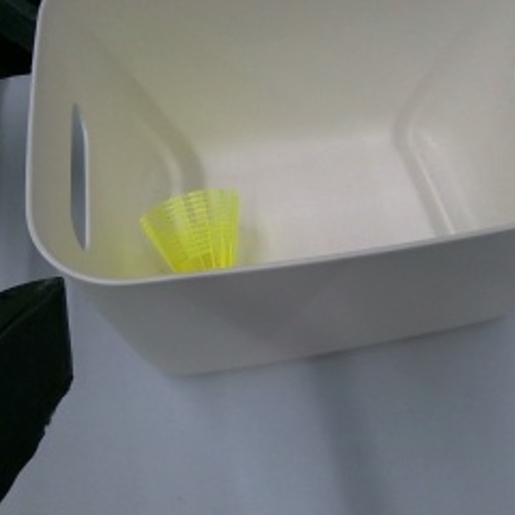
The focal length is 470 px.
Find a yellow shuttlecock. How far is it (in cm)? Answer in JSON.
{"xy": [194, 228], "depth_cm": 27.3}
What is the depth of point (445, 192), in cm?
33.5
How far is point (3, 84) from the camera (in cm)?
39.5
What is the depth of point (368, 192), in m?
0.338
